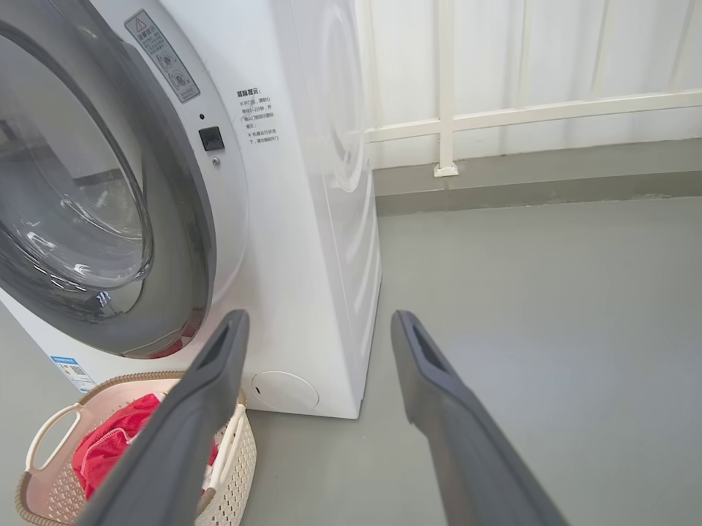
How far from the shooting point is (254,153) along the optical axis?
321mm

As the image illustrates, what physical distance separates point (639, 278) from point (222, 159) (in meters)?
0.795

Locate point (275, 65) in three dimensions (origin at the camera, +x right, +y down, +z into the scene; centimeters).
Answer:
(-6.0, -15.9, 27.8)

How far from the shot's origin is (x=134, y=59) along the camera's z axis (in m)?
0.258

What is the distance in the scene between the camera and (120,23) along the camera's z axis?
28.6 cm

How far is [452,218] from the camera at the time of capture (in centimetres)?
103.3

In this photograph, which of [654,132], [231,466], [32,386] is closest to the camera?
[231,466]

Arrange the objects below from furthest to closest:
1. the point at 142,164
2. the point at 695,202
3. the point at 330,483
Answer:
the point at 695,202, the point at 330,483, the point at 142,164

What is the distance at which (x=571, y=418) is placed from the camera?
0.520 meters

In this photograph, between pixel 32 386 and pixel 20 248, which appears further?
pixel 32 386

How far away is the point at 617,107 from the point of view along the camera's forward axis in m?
0.983

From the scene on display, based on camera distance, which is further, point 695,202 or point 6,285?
point 695,202

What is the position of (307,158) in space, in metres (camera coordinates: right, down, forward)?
(-0.040, -0.098, 0.329)

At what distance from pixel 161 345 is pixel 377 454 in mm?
330

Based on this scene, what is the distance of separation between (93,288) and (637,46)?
1.284 metres

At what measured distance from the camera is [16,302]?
0.497m

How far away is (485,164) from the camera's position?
1.108 meters

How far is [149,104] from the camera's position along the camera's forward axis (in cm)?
26.7

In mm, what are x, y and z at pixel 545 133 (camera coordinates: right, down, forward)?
(566, -381, 1103)

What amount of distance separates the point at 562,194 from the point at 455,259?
0.370m

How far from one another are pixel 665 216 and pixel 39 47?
1183 millimetres

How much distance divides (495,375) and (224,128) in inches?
21.06

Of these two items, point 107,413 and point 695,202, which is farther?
point 695,202
